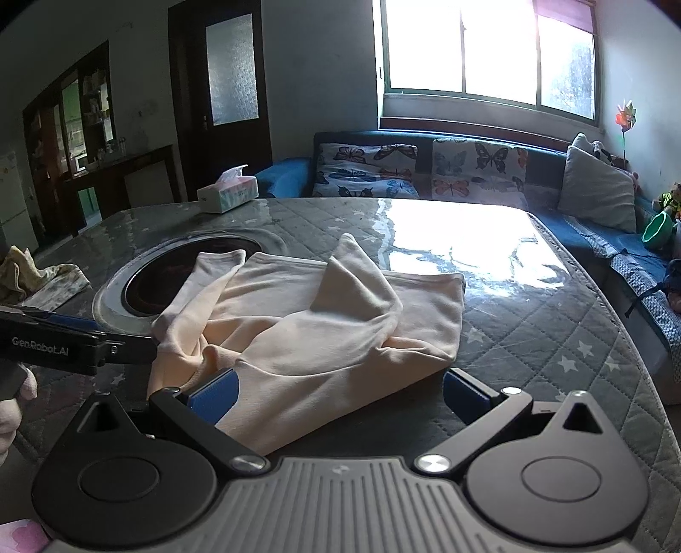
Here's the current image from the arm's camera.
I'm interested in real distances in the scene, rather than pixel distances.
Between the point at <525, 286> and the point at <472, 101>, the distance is 2.488 m.
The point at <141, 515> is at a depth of 0.035 m.
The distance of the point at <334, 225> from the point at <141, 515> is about 0.540 m.
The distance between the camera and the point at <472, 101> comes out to 2.088 m.
